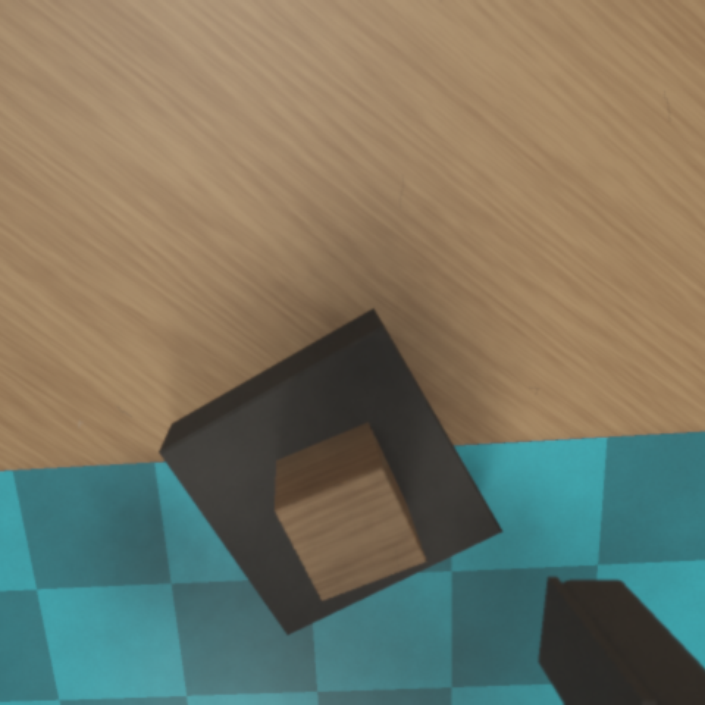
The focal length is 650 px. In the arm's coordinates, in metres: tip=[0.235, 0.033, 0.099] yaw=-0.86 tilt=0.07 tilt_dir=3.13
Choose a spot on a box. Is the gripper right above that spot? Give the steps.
Box: at (304, 416)
Spot straight below the gripper: (270, 443)
Gap right in the image ≈ 0.009 m
Gap up in the image ≈ 0.007 m
Image right, in the arm's axes = (cos(yaw), sin(yaw)) = (cos(-0.86), sin(-0.86)) = (0.652, -0.758)
Image up, in the arm's axes = (-sin(yaw), cos(yaw)) = (0.758, 0.652)
Move = gap right × image right + gap up × image up = 0.009 × (0.652, -0.758) + 0.007 × (0.758, 0.652) = (0.011, -0.002) m
Target = tip + move = (0.235, 0.033) + (0.011, -0.002) = (0.246, 0.031) m
Distance to move = √(0.011² + (-0.002)²) = 0.011 m
Lined up (within 0.02 m)? 0.011 < 0.02, so yes
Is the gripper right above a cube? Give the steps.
Cube: at (345, 513)
Spot straight below the gripper: (270, 443)
Gap right in the image ≈ 0.017 m
Gap up in the image ≈ -0.005 m
Image right, in the arm's axes = (cos(yaw), sin(yaw)) = (cos(-0.86), sin(-0.86)) = (0.652, -0.758)
Image up, in the arm's axes = (-sin(yaw), cos(yaw)) = (0.758, 0.652)
Move = gap right × image right + gap up × image up = 0.017 × (0.652, -0.758) + (-0.005) × (0.758, 0.652) = (0.007, -0.016) m
Target = tip + move = (0.235, 0.033) + (0.007, -0.016) = (0.242, 0.017) m
Distance to move = √(0.007² + (-0.016)²) = 0.017 m
Lined up (within 0.02 m)? 0.017 < 0.02, so yes
